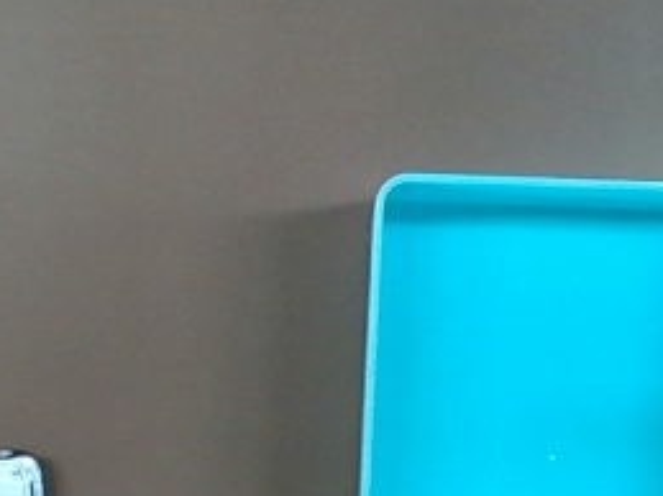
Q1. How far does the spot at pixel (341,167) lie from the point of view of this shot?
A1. Approximately 56.6 cm

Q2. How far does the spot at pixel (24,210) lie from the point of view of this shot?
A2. Approximately 55.6 cm

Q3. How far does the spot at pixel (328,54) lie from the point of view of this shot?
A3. Approximately 56.3 cm

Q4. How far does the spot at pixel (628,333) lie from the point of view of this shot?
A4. Approximately 58.1 cm

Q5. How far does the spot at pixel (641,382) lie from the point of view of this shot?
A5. Approximately 58.3 cm

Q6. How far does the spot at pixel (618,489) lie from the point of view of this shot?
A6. Approximately 58.6 cm

